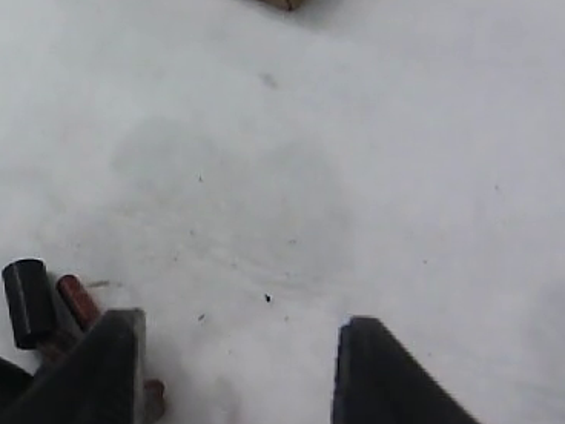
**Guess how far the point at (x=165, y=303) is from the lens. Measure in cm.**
30.9 centimeters

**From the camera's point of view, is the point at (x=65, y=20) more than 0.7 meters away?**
no

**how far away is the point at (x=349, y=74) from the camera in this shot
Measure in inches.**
12.9 inches

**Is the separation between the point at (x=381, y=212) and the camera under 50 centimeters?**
yes

